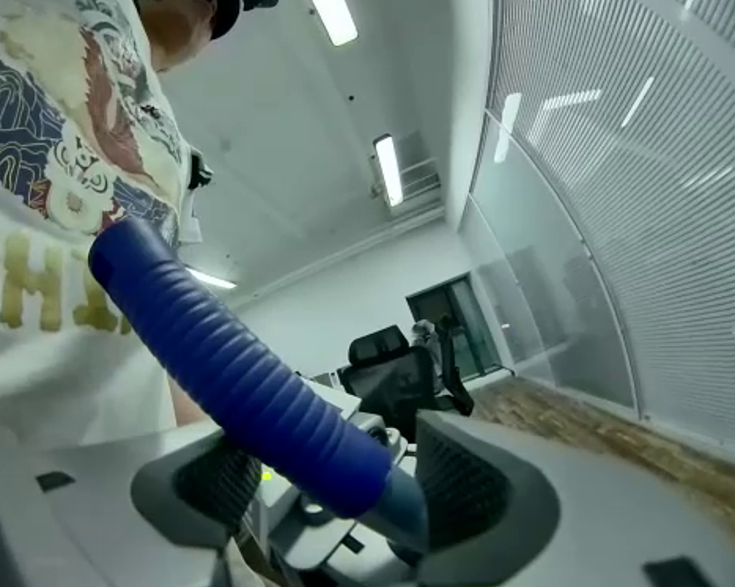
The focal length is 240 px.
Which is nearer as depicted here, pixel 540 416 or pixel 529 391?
pixel 540 416

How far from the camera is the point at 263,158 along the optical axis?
8.429ft

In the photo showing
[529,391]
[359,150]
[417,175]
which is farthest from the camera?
[417,175]

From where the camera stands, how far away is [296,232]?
4064mm

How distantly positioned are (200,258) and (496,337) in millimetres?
5296

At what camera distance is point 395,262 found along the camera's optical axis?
13.848 ft

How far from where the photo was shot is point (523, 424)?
72.82 inches

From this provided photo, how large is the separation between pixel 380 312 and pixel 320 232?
191.0 cm

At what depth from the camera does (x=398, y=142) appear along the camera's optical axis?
10.518 ft

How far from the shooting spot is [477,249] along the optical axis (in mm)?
3275

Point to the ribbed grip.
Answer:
[249, 365]

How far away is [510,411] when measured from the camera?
2.241 m

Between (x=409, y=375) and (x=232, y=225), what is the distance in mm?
3459

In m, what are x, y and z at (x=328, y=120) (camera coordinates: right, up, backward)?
(-0.421, 2.097, -2.475)

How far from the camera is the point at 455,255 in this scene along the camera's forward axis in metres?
4.032

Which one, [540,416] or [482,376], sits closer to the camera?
[540,416]

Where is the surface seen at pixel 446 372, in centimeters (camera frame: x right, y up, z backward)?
(66.2, -64.8, -190.5)

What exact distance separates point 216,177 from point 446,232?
12.077 feet
